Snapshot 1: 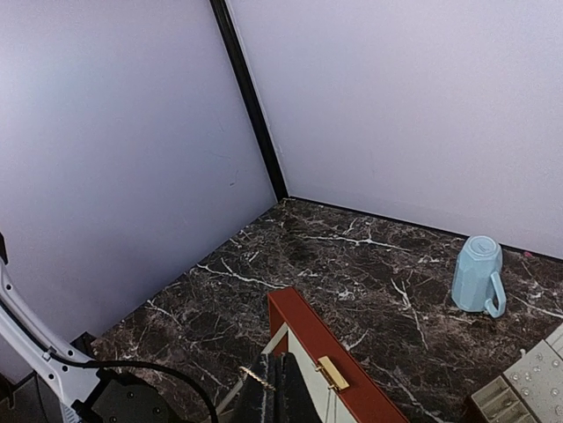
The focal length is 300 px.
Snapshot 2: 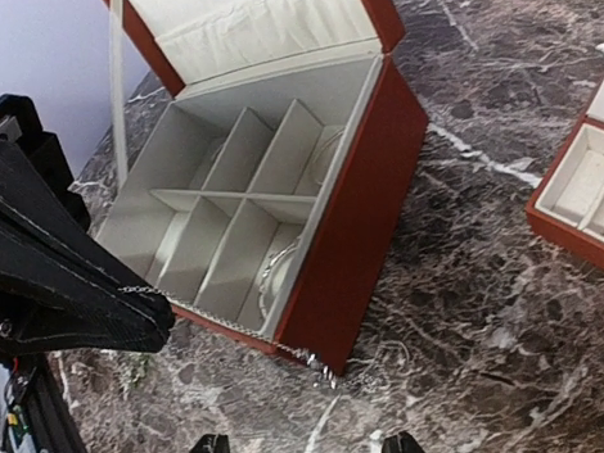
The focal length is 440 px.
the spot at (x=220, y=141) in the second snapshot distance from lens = 405mm
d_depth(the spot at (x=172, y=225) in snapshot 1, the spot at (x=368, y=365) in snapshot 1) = 370mm
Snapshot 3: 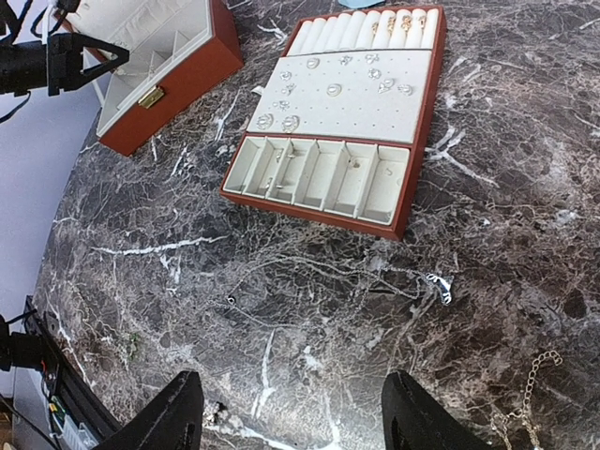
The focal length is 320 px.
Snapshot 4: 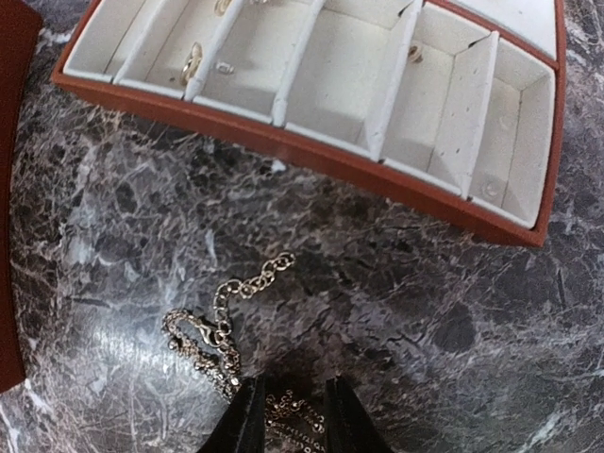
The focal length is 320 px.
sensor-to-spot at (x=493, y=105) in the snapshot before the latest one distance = 194mm
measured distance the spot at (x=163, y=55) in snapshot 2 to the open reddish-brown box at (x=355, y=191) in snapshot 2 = 253mm
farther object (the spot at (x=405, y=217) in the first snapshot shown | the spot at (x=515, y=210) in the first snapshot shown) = the spot at (x=405, y=217) in the first snapshot shown
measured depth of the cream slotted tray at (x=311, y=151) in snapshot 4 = 73mm
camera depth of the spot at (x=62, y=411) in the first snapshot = 422mm
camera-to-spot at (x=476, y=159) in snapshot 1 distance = 485mm
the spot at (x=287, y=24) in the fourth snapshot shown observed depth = 93mm
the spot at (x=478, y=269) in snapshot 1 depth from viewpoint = 368mm
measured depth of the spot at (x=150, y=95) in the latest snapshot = 75mm
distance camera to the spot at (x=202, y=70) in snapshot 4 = 76mm
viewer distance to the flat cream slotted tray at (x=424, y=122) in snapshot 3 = 203mm
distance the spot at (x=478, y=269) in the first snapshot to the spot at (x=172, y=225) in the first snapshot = 697mm
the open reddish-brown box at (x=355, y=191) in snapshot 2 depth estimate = 219mm
